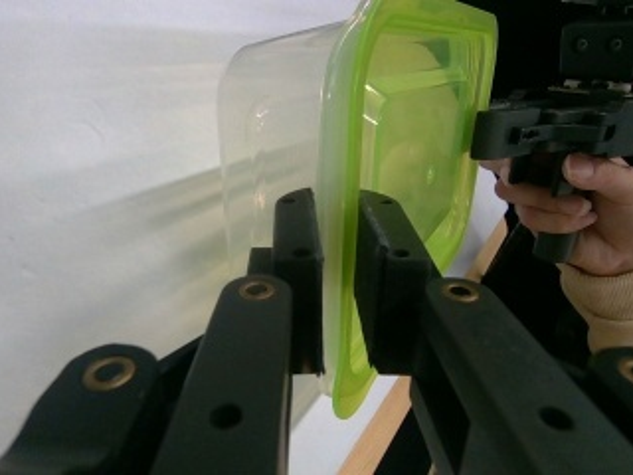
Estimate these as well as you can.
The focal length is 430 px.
From the lens, the spot at column 72, row 52 is about 152 mm away.
The depth of the lime-green lid at pixel column 410, row 119 is 188 mm.
The spot at column 505, row 143 is at a depth of 232 mm.
The depth of the spot at column 101, row 234 minus the depth of the spot at column 477, row 347 comes out to 75 mm.
In terms of distance to the camera, between the spot at column 72, row 321 and the spot at column 305, row 252 the larger belongs to the spot at column 72, row 321.
In this image, the depth of the spot at column 602, row 135 is roughly 233 mm.
